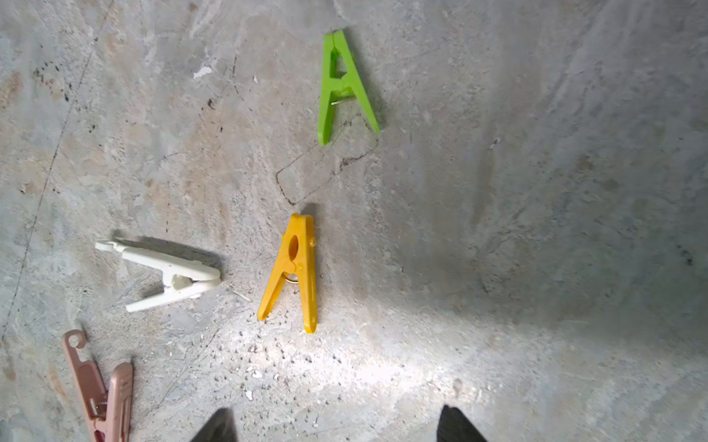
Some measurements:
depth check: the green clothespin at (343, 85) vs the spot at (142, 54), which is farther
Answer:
the spot at (142, 54)
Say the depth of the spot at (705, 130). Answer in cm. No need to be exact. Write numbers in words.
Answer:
fifteen centimetres
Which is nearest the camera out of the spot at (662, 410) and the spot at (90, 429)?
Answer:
the spot at (662, 410)
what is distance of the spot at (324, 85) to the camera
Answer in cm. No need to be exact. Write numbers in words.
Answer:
sixteen centimetres
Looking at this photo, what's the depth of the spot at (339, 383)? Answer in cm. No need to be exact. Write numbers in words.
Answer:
seventeen centimetres
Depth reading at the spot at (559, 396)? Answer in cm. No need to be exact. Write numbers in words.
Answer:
sixteen centimetres
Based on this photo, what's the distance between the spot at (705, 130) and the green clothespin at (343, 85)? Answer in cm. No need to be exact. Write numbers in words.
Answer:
fifteen centimetres
